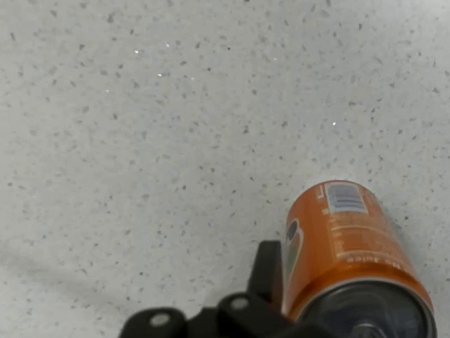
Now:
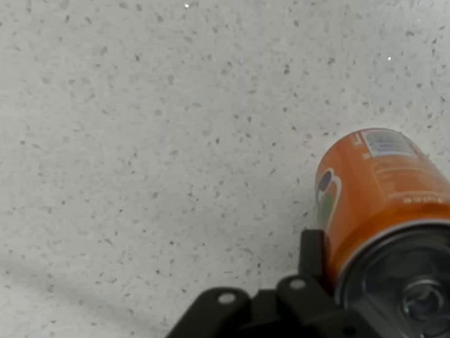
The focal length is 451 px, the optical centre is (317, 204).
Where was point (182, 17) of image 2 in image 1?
[155, 84]
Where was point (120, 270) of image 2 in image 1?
[94, 296]
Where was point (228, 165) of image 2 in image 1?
[193, 208]
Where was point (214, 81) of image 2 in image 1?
[182, 138]
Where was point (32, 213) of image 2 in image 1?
[16, 245]
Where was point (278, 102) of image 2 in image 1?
[238, 157]
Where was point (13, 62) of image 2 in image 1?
[4, 116]
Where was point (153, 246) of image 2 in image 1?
[124, 276]
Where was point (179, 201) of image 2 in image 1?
[149, 237]
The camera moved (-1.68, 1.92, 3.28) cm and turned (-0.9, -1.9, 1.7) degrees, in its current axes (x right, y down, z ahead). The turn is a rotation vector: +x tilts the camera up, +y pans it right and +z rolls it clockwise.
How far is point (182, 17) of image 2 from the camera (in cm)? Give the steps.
Match in image 1: (155, 84)
Lens distortion: small
With the camera's turn undone = (155, 84) rotated by (0.9, 1.9, -1.7) degrees = (168, 82)
Disparity in y = 82 - 17 = 65 px
Pixels from centre = 82 - 204 = -122 px
Depth = (focal length · move down - pixels from centre · move ahead) / disparity = (451 · 1.92 - (-122) · 3.28) / 65 = (865.92 - (-400.16)) / 65 = 1266.08 / 65 = 19.5 cm
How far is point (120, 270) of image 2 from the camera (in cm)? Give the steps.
Match in image 1: (94, 296)
Lens distortion: small
With the camera's turn undone = (94, 296) rotated by (0.9, 1.9, -1.7) degrees = (116, 294)
Disparity in y = 294 - 270 = 24 px
Pixels from centre = 294 - 204 = 90 px
Depth = (focal length · move down - pixels from centre · move ahead) / disparity = (451 · 1.92 - 90 · 3.28) / 24 = (865.92 - 295.2) / 24 = 570.72 / 24 = 23.8 cm
